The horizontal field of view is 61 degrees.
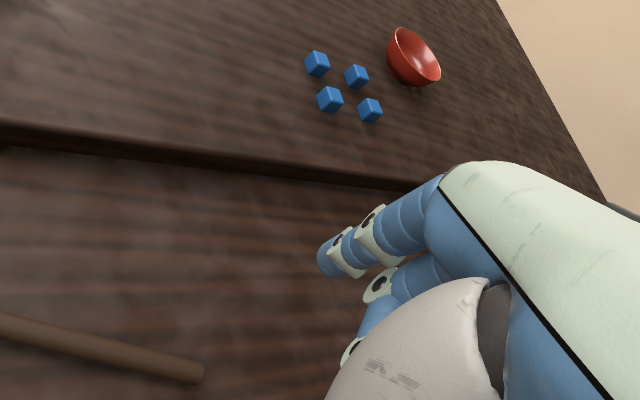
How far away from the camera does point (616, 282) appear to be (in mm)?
62

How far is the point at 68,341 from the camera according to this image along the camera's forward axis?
0.334m

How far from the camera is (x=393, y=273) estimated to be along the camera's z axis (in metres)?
0.150

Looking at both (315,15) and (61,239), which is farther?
(315,15)

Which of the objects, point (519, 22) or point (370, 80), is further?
point (519, 22)

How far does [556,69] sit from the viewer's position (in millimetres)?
1337

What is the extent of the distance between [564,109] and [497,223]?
1371 millimetres

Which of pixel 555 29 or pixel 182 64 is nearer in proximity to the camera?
pixel 182 64

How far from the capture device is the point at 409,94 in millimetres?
784

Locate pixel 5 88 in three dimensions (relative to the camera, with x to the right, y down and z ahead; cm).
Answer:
(-21.8, -7.7, 37.6)

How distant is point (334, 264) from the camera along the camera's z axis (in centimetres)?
17.4

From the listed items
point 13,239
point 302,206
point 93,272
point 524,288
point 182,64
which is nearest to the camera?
point 524,288

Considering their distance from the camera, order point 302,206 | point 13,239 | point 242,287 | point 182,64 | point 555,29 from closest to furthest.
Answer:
point 13,239 < point 242,287 < point 182,64 < point 302,206 < point 555,29

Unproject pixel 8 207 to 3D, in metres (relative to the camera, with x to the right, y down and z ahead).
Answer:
(-0.212, 0.005, 0.368)

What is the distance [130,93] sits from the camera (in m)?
0.447

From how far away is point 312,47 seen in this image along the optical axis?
2.204ft

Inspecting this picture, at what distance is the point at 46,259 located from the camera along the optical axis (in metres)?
0.368

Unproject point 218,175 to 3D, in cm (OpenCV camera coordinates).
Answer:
(-9.5, -2.3, 50.7)

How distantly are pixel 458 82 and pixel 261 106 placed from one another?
0.494 metres

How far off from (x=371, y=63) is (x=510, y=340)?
2.356ft

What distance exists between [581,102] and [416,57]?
0.670 metres

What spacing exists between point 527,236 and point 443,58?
3.001ft

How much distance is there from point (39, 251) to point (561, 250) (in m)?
0.371
